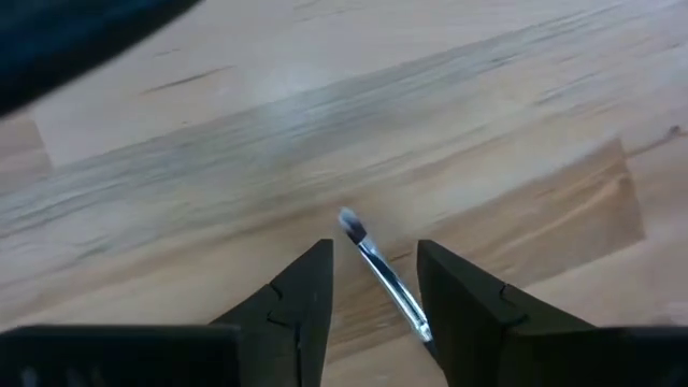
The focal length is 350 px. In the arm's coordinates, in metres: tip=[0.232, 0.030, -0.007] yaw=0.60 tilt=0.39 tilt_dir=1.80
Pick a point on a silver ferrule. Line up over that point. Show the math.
Silver ferrule: pixel (383, 273)
Going straight down, the gripper lands at: (371, 252)
Gap right in the image: about 0.004 m
Gap up in the image: about -0.008 m
Image right, in the arm's axes = (cos(yaw), sin(yaw)) = (cos(0.60), sin(0.60)) = (0.825, 0.565)
Image up, in the arm's axes = (-sin(yaw), cos(yaw)) = (-0.565, 0.825)
Move = gap right * image right + gap up * image up = 0.004 * (0.825, 0.565) + (-0.008) * (-0.565, 0.825) = (0.008, -0.004) m
New position = tip + move = (0.232, 0.030) + (0.008, -0.004) = (0.240, 0.026) m
Distance to move = sqrt(0.008^2 + (-0.004)^2) = 0.009 m
Lined up before moving (within 0.02 m)? 0.009 < 0.02, so yes
